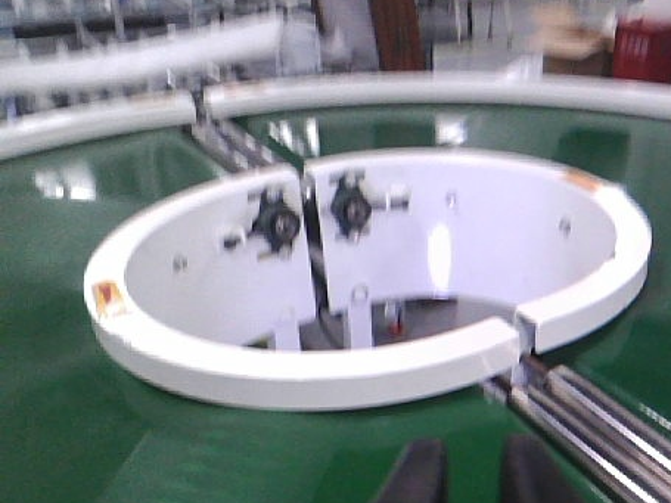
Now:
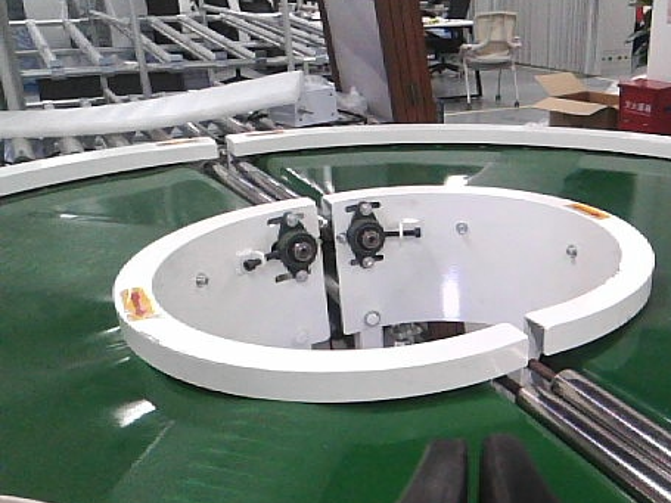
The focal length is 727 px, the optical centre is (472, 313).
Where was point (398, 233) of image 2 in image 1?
[385, 205]
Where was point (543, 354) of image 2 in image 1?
[534, 350]
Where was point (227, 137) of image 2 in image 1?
[206, 96]
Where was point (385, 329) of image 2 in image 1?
[374, 308]
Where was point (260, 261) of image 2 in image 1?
[240, 239]
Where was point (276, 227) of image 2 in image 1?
[256, 204]
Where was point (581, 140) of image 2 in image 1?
[574, 98]
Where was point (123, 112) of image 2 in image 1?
[97, 67]
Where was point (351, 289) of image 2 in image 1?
[337, 265]
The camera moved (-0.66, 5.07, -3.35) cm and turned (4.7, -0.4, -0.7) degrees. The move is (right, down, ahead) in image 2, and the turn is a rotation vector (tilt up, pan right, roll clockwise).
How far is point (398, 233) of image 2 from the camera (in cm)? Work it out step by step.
Match in image 1: (385, 205)
Lens distortion: small
Without the rotation = (385, 205) rotated by (-4.7, 0.4, 0.7) degrees = (392, 264)
Parallax in y = 264 - 233 = 31 px
Pixels from centre = 264 - 313 = -49 px
Depth = (focal length × move down - pixels from centre × move ahead) / parallax = (727 × 5.07 - (-49) × (-3.35)) / 31 = (3685.89 - 164.15) / 31 = 3521.74 / 31 = 113.6 cm
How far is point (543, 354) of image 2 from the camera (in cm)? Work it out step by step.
Match in image 1: (534, 350)
Lens distortion: small
Without the rotation = (534, 350) rotated by (-4.7, 0.4, 0.7) degrees = (539, 411)
Parallax in y = 411 - 354 = 57 px
Pixels from centre = 411 - 313 = 98 px
Depth = (focal length × move down - pixels from centre × move ahead) / parallax = (727 × 5.07 - 98 × (-3.35)) / 57 = (3685.89 - (-328.3)) / 57 = 4014.19 / 57 = 70.4 cm
